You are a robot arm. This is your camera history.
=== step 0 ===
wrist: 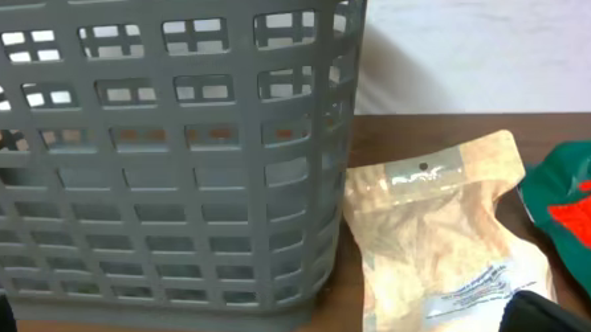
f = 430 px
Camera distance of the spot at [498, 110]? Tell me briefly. Approximately 60.1 centimetres.
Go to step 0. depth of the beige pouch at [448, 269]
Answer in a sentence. The camera is 30.1 centimetres from the beige pouch at [448, 269].
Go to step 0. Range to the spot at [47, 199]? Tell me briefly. 21.8 centimetres or so.
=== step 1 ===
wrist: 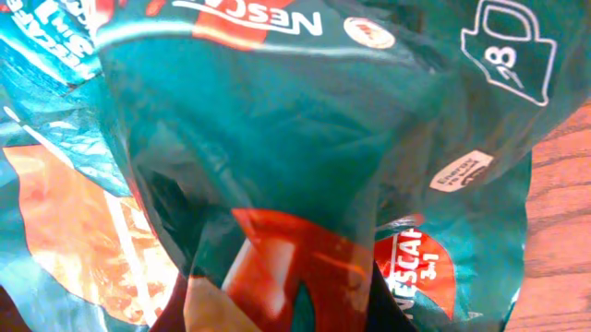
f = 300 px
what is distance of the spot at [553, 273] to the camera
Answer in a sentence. The depth is 13.3 centimetres.
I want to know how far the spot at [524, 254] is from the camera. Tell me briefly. Approximately 13.2 centimetres.
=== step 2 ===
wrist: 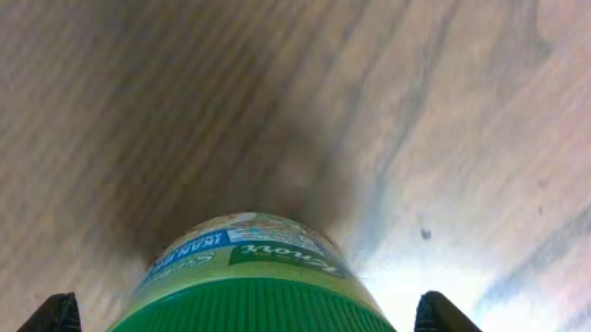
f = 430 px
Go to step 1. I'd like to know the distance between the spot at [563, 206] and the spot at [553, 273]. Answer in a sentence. It comes to 3.2 centimetres.
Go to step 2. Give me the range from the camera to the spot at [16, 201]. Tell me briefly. About 13.4 centimetres from the camera.
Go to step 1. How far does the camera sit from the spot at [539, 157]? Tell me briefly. Maybe 12.5 centimetres.
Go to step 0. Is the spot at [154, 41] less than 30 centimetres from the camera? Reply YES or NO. YES
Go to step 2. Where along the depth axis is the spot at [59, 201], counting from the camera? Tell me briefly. 13.4 centimetres.
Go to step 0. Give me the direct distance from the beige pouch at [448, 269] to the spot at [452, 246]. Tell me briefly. Close to 1.6 centimetres.
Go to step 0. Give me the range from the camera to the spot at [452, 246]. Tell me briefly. Maybe 30.7 centimetres.
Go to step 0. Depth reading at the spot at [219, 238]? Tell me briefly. Looks like 23.6 centimetres.
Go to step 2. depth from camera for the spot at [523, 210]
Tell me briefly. Maybe 13.6 centimetres.
